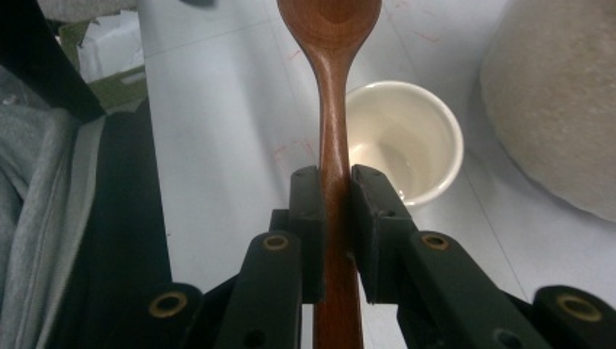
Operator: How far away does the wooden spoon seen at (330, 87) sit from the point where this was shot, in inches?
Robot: 4.6 inches, roughly.
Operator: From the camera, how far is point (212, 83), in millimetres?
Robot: The depth is 241 millimetres.
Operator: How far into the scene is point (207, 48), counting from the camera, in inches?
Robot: I'd estimate 9.9 inches.
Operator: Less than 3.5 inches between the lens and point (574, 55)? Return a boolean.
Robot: False
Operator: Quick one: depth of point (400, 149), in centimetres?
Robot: 19.7 centimetres.
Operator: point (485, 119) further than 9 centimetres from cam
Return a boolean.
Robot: True
